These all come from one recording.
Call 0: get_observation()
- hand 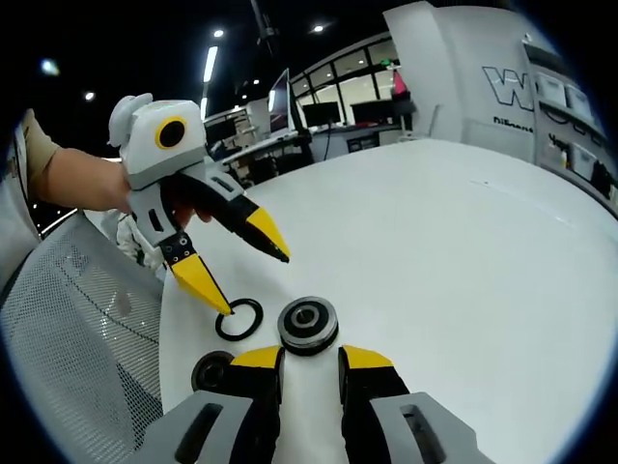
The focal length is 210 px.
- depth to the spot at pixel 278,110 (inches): 25.0
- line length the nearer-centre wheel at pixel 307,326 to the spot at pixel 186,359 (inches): 4.6
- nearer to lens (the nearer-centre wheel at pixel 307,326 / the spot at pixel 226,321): nearer-centre wheel at pixel 307,326
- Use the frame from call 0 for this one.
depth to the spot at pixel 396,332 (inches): 5.0
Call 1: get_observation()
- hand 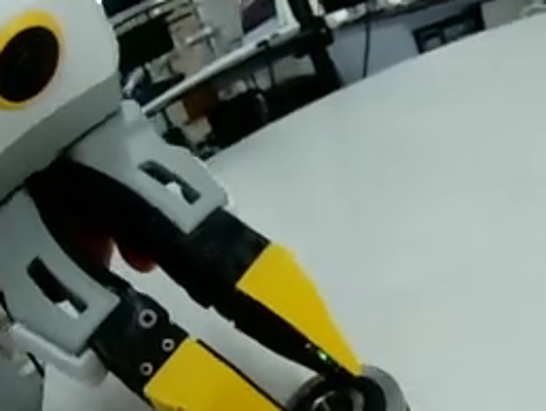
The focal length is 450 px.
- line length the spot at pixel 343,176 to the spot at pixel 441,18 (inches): 69.6
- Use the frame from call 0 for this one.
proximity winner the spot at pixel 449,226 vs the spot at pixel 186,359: spot at pixel 186,359
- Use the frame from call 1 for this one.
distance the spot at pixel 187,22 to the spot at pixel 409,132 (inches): 157.1
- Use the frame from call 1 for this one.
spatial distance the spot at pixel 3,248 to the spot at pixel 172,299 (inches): 6.6
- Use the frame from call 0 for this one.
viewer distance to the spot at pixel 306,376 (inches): 4.5
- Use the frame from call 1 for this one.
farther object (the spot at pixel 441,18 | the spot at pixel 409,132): spot at pixel 441,18
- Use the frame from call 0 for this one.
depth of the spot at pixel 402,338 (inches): 4.8
